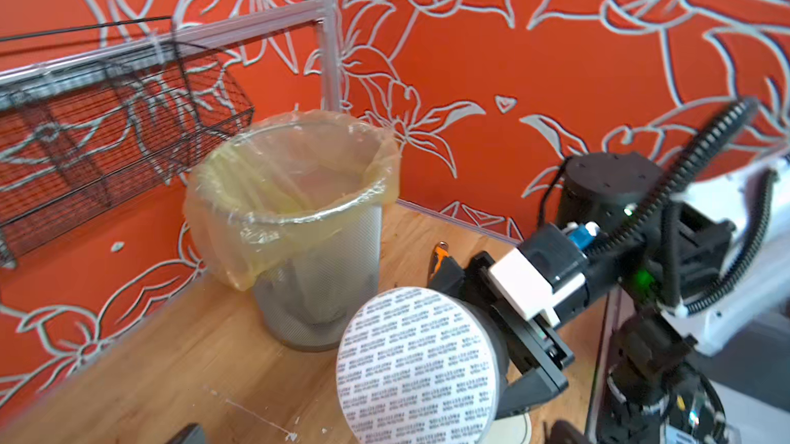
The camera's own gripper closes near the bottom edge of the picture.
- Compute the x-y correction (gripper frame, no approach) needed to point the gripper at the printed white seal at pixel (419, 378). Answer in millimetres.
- 24 mm right, 49 mm down
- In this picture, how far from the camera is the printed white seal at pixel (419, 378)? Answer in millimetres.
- 177 mm
